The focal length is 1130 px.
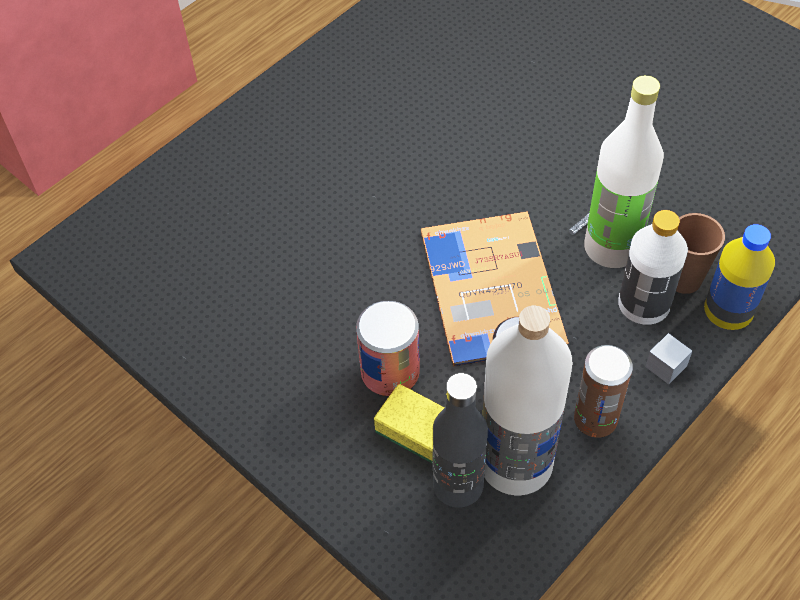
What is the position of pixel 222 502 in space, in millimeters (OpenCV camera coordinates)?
(-321, 367, 2049)

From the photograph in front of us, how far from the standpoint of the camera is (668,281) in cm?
138.3

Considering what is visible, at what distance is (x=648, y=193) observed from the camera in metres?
1.39

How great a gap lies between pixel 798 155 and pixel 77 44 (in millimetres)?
1441

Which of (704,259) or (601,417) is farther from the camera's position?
(704,259)

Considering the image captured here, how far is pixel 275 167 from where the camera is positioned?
5.340 feet

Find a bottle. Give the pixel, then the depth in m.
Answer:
[653,270], 1.364 m

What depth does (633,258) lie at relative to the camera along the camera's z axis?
137.8 centimetres

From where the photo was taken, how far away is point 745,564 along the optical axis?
1957mm

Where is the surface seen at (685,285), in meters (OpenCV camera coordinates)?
(0.370, -0.019, 1.466)

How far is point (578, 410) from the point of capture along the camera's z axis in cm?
134.7

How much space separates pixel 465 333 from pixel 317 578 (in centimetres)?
71.5

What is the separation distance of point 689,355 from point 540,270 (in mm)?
228

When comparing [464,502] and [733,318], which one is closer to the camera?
[464,502]

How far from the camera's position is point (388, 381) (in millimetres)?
1375

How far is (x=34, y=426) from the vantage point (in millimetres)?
2148

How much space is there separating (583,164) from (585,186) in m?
0.04
